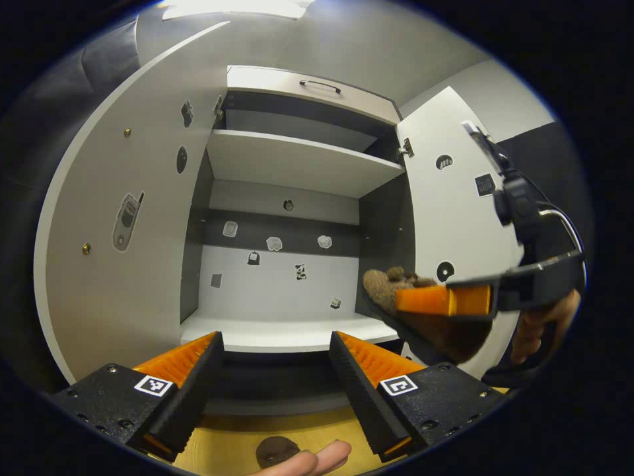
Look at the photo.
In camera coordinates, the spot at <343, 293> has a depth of 0.64 metres.
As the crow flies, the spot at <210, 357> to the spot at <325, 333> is 0.34 metres.
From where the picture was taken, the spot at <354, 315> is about 0.60 metres away.
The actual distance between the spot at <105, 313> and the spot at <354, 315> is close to 0.62 metres.
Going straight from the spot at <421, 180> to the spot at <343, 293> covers 0.43 metres.
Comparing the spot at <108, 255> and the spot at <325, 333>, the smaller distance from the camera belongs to the spot at <108, 255>.
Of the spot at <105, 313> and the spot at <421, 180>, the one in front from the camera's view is the spot at <105, 313>.
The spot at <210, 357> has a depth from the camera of 0.10 metres.
